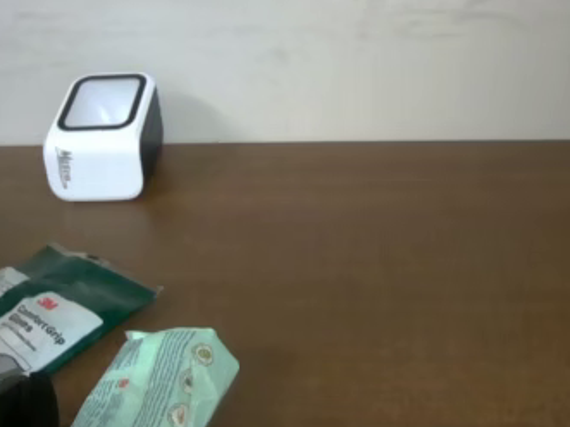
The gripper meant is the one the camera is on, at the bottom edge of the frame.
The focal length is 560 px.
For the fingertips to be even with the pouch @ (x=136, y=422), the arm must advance 4.8in.
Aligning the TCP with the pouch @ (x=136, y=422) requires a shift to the left.
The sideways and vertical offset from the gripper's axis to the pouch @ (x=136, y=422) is 3.3in left and 5.1in down.
